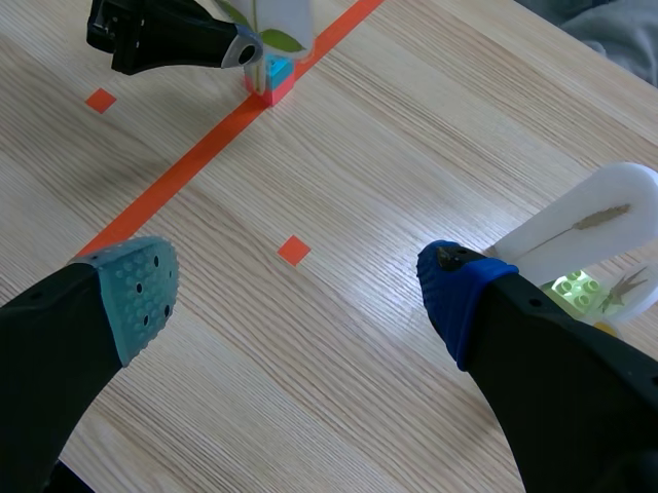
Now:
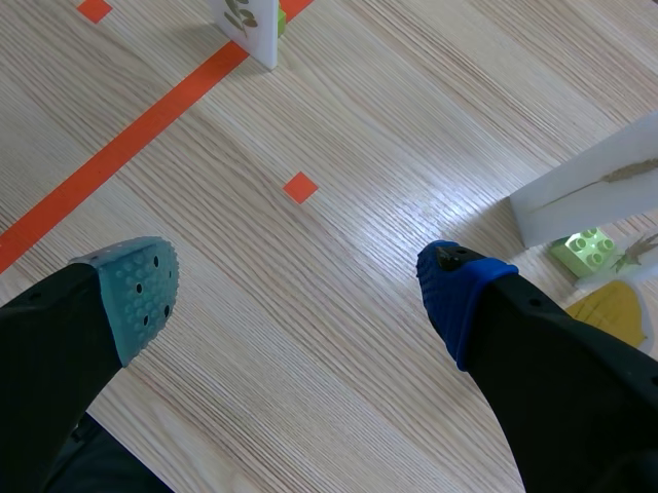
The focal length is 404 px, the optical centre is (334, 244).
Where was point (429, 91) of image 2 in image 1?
[409, 153]
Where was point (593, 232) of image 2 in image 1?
[578, 275]
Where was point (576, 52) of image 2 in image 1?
[543, 108]
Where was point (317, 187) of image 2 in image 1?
[309, 249]
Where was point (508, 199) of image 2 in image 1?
[493, 248]
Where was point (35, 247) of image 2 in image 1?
hidden
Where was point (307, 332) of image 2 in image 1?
[308, 391]
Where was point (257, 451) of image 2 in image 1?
out of view
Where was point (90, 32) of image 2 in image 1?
[97, 121]
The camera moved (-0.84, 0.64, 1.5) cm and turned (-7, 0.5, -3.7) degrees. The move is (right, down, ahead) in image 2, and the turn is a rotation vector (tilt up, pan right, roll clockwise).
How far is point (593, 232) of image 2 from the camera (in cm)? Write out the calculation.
Same point in image 1: (578, 275)
Lens distortion: small
With the camera's turn undone = (578, 275) rotated by (7, -0.5, 3.7) degrees = (571, 241)
Parallax in x = 571 - 593 = -22 px
Pixels from centre = 571 - 334 = 237 px
Depth = (focal length · move right - pixels from centre · move ahead) / parallax = (404 · (-0.84) - 237 · 1.5) / (-22) = (-339.36 - 355.5) / (-22) = -694.86 / (-22) = 31.6 cm
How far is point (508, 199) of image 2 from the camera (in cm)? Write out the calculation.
Same point in image 1: (493, 248)
Lens distortion: small
With the camera's turn undone = (493, 248) rotated by (7, -0.5, 3.7) degrees = (491, 209)
Parallax in x = 491 - 508 = -17 px
Pixels from centre = 491 - 334 = 157 px
Depth = (focal length · move right - pixels from centre · move ahead) / parallax = (404 · (-0.84) - 157 · 1.5) / (-17) = (-339.36 - 235.5) / (-17) = -574.86 / (-17) = 33.8 cm
